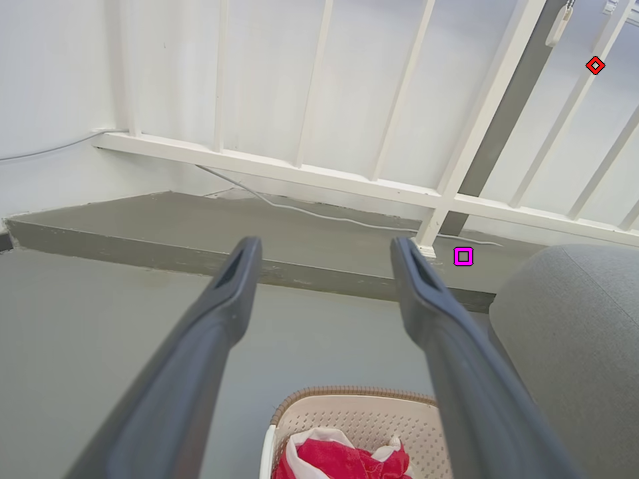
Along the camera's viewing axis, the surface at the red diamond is 682 mm out.
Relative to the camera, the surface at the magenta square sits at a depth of 981 mm.
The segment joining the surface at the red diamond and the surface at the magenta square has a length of 553 mm.
